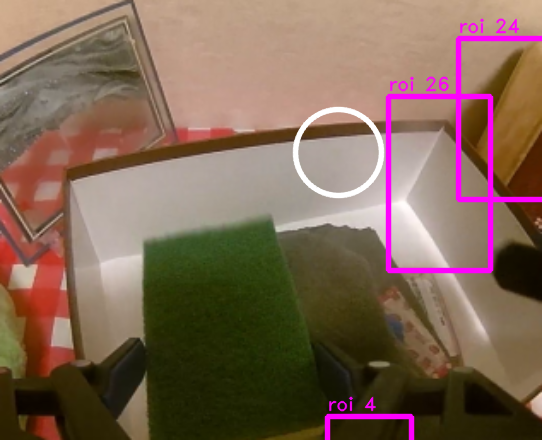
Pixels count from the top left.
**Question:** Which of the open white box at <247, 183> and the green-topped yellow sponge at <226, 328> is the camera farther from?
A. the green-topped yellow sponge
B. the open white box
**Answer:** B. the open white box

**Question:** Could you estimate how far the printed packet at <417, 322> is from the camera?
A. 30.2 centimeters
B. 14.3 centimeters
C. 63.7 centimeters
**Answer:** A. 30.2 centimeters

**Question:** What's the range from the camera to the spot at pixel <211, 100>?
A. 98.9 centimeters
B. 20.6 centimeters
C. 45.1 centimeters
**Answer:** C. 45.1 centimeters

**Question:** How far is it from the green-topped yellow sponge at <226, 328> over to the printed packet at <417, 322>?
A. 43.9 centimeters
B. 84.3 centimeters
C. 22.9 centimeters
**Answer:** C. 22.9 centimeters

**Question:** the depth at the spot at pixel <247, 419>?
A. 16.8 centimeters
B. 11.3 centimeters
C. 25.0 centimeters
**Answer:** B. 11.3 centimeters

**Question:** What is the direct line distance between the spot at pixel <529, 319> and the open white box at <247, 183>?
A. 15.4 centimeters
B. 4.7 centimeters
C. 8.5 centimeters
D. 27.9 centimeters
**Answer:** D. 27.9 centimeters

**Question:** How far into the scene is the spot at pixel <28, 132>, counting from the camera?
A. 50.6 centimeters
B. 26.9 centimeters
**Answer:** B. 26.9 centimeters

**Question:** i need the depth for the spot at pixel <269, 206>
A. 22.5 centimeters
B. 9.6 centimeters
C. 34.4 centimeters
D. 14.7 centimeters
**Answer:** C. 34.4 centimeters

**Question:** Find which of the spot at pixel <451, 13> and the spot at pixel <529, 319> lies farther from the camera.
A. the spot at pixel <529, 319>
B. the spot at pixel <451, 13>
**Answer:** B. the spot at pixel <451, 13>

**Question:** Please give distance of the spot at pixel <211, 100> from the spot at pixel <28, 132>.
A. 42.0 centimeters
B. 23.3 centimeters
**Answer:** B. 23.3 centimeters

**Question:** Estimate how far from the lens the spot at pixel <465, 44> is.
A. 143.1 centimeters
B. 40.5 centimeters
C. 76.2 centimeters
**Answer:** B. 40.5 centimeters

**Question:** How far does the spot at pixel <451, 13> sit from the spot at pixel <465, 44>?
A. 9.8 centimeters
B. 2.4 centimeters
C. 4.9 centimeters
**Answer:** C. 4.9 centimeters

